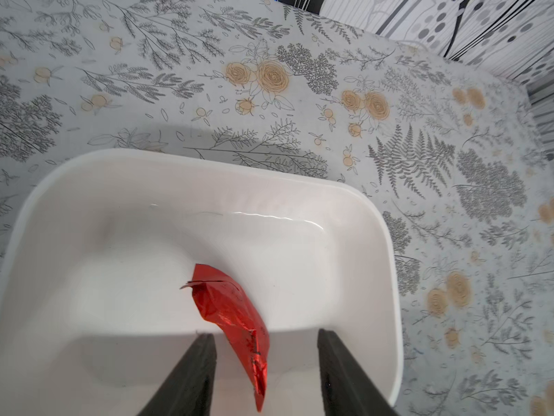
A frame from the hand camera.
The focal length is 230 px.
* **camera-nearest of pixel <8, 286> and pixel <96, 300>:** pixel <8, 286>
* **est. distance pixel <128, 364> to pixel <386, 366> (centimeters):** 19
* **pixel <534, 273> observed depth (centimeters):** 36
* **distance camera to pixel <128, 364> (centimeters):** 17
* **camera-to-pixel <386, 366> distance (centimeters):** 18
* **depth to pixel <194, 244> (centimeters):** 20
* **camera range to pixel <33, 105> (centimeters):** 18
